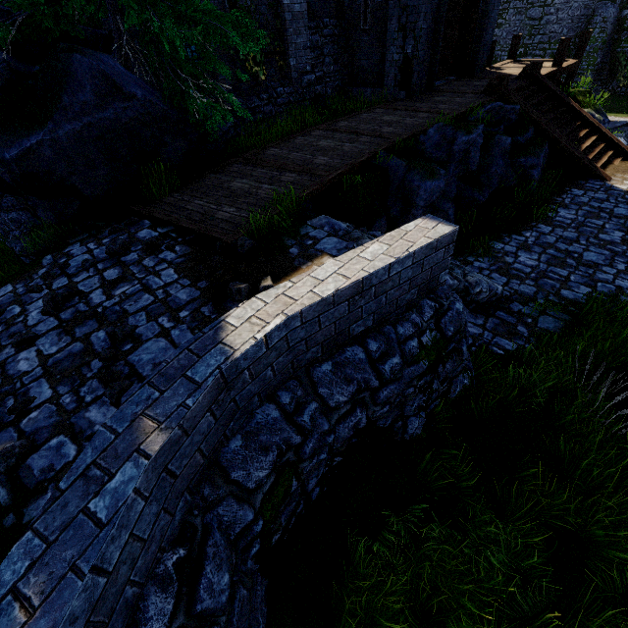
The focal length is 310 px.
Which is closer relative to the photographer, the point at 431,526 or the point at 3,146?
the point at 431,526

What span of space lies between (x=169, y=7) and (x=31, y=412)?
244 inches

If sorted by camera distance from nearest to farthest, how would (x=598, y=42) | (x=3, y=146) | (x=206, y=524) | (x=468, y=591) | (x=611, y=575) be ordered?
1. (x=206, y=524)
2. (x=468, y=591)
3. (x=611, y=575)
4. (x=3, y=146)
5. (x=598, y=42)

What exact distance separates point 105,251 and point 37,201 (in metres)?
1.64

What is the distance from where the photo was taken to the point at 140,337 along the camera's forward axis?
3.51 m

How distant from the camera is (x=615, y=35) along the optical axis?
82.5 feet

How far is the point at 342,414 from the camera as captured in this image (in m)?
3.32

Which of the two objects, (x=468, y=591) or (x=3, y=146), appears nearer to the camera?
(x=468, y=591)

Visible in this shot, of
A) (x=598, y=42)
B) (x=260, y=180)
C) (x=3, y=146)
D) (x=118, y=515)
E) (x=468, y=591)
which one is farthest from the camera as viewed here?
(x=598, y=42)

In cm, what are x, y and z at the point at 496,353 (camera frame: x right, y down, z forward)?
(311, 68, 536)

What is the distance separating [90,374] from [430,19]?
14.1 m

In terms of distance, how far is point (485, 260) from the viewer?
7.31m

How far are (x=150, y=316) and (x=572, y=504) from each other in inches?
209

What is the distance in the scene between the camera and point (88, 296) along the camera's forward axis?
13.7 ft

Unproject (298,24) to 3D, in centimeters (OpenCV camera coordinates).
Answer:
(-50, -947, 1025)

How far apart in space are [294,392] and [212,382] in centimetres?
101

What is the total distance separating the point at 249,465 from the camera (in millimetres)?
2615

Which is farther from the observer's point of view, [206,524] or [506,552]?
[506,552]

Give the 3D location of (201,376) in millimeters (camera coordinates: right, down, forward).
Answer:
(-809, 448, 2260)

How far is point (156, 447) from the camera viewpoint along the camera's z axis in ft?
6.21

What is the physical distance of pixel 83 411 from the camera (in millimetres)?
2828

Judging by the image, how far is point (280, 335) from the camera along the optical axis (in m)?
2.68

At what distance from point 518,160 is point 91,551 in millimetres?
11184
